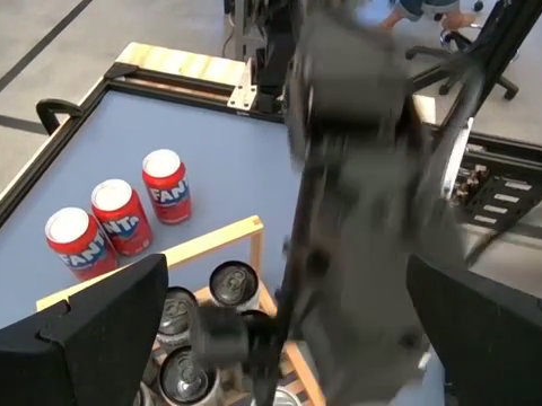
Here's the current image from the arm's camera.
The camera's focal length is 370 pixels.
How far away does the surface at (85, 113) sit from the point where this was shot, in mm? Number only.
797

Not the pixel distance, the real one: how far is the surface at (419, 315) from the surface at (270, 368), in mm? Number only.
180

Please verify whether the lens is less than 200 millimeters from the surface at (250, 267). Reply YES or NO.
NO

Say the depth of the surface at (122, 161). Report lengths in mm. Number only.
720

Could you tell me how far apart the surface at (122, 161) and the surface at (86, 61) really are, in mm? Number only.
1961

Quick sanity check: the surface at (86, 61) more than 3000 millimeters out from the camera? Reply YES or NO.
NO

When you look at this picture and think about how far things are from the camera, which would you say is nearer, the surface at (270, 368) or the surface at (112, 342)?
surface at (112, 342)

Camera distance of the surface at (419, 315), in mm? Number only.
102

